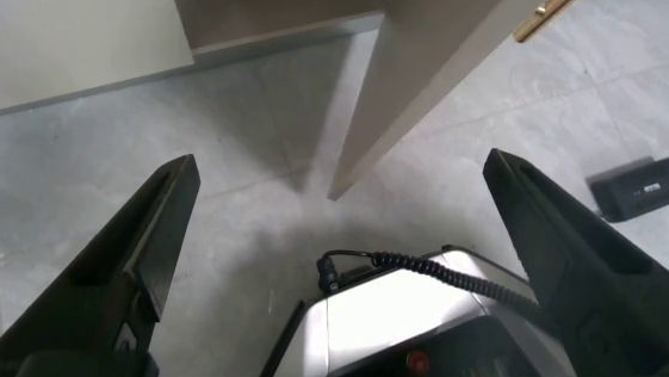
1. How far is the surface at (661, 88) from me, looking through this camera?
998 millimeters.
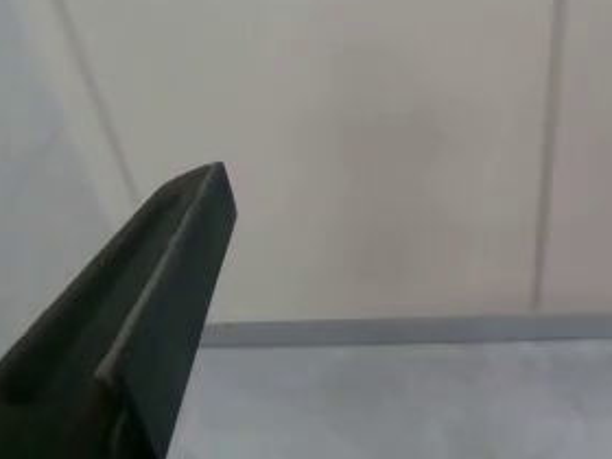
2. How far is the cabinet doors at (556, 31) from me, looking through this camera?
522 millimeters.
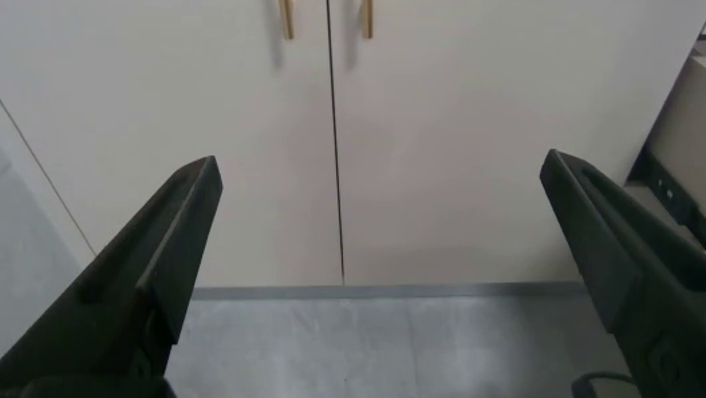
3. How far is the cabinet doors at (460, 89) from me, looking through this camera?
476 millimeters.
